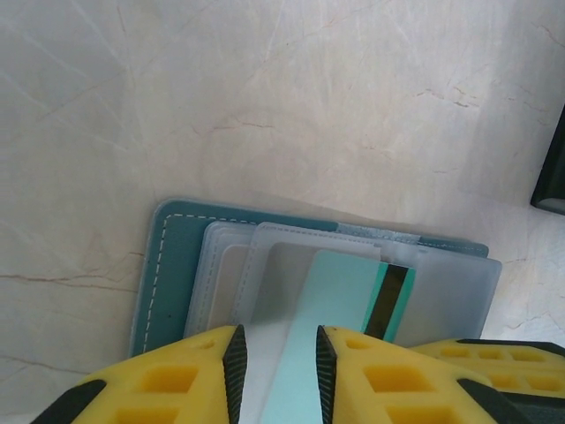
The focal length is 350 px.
Between the surface at 200,237 and the teal card at 340,283, how far is it?
(a) 0.022 m (b) 0.048 m (c) 0.010 m
b
is the teal card at 340,283 closer than 0.19 m to the camera
(a) Yes (b) No
a
How much is the distance from the surface at 426,207 to the surface at 483,149?
(a) 0.063 m (b) 0.042 m (c) 0.018 m (d) 0.027 m
b
Work out how far the surface at 499,112 is from the camera's viewpoint.
(a) 0.152 m (b) 0.084 m
a
distance the surface at 26,238 and the surface at 531,189
(a) 0.422 m (b) 0.225 m
b
Which is farther away in this picture, the surface at 412,369 or the surface at 200,237?
(a) the surface at 200,237 (b) the surface at 412,369
a
